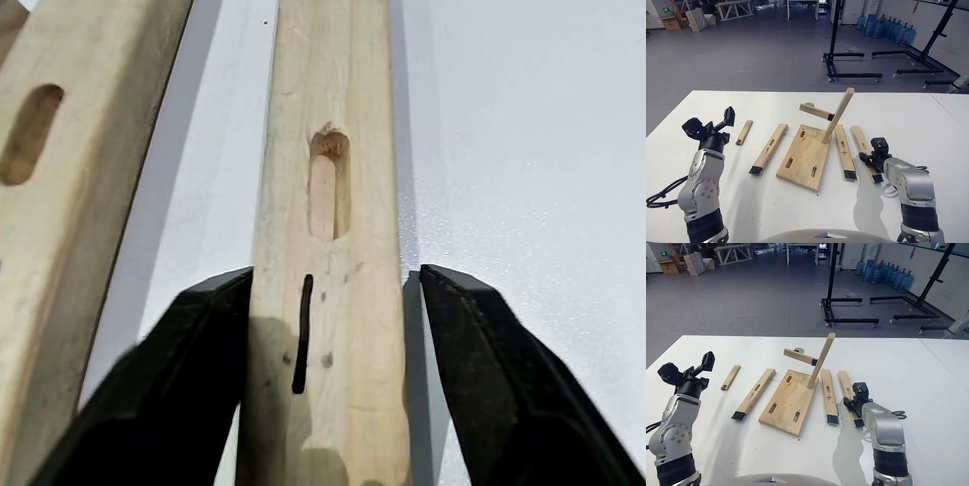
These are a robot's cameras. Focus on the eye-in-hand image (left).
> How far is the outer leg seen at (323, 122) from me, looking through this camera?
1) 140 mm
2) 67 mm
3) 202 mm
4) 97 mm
4) 97 mm
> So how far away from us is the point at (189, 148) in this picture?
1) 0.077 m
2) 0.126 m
2) 0.126 m
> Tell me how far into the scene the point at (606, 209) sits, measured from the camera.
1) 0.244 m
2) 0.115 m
2) 0.115 m
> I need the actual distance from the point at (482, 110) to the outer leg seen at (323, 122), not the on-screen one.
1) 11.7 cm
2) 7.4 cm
2) 7.4 cm
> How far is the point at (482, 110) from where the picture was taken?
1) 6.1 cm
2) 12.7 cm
2) 12.7 cm
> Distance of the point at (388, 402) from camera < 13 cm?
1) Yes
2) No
1) Yes
